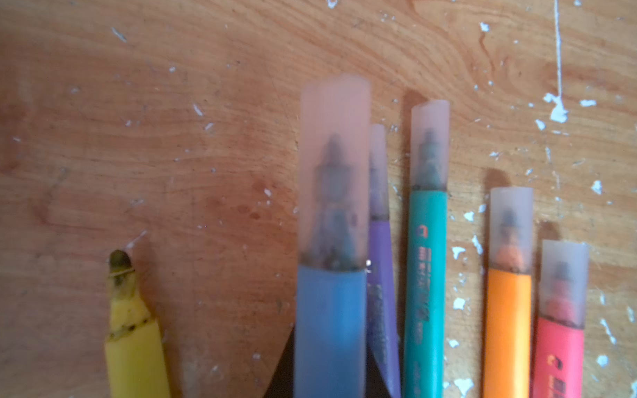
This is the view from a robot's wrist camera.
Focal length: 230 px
Query: What's the range from the camera to the point at (x=306, y=50)? Give it in metres. Number only.
Result: 0.103
Query: distance camera the point at (x=542, y=104)
Give it in metres. Number only.
Result: 0.121
Query: Checking: how far is the point at (x=241, y=109) from my camera right now? Give it in metres. Number only.
Result: 0.099
Query: Can you estimate how far the point at (x=456, y=127) is from the point at (x=394, y=282)? Give it in metres. Number only.
Result: 0.076
Query: For this image, determine the depth of the point at (x=475, y=44). Give it in metres. Number only.
Result: 0.116
Query: What's the camera's distance to the point at (x=394, y=282)? Give it in metres. Number only.
Result: 0.106
